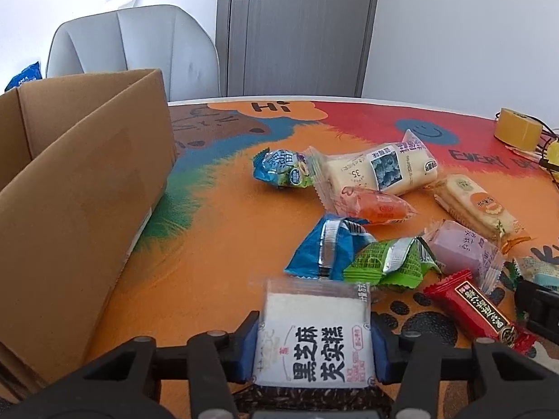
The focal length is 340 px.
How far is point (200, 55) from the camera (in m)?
0.74
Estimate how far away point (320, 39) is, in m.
1.63
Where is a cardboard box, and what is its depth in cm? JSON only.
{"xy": [65, 164], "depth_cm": 10.5}
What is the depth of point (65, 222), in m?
0.11
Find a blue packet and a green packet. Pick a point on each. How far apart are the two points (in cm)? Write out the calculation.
Blue packet: pixel (335, 241), depth ≈ 17.4 cm
Green packet: pixel (398, 261), depth ≈ 15.7 cm
Gap in the image plane ≈ 3.1 cm
Depth gap = 17.4 − 15.7 = 1.7 cm
Distance = √(gap in the image plane² + depth gap²) = √(3.1² + 1.7²) = 3.5 cm
